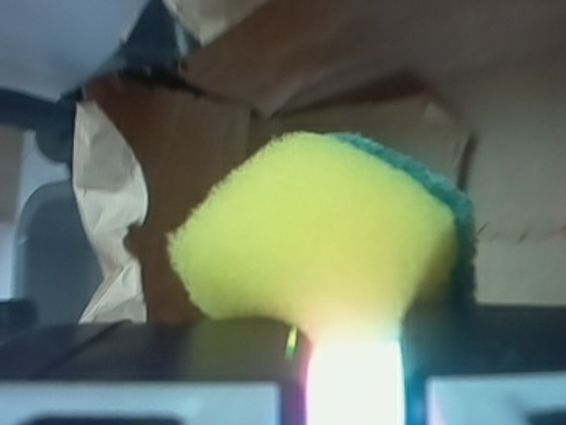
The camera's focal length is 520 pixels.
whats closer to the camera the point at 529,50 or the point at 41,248 In the comparison between the point at 529,50 and the point at 41,248, the closer to the camera is the point at 529,50.
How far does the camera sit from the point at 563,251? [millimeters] From the viewpoint of this photo, the point at 563,251 is 195 mm away.
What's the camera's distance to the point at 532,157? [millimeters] In camera coordinates, the point at 532,157 has a depth of 206 mm.
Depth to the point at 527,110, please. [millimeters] The range from the camera to the point at 527,110 is 210 mm.
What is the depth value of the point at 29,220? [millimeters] Seen from the camera, the point at 29,220 lies at a depth of 378 mm.
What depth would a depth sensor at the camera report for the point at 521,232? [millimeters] The camera sees the point at 521,232 at a depth of 204 mm.
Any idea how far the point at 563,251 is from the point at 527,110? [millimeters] Going straight from the point at 563,251 to the point at 527,110 covers 62 mm.
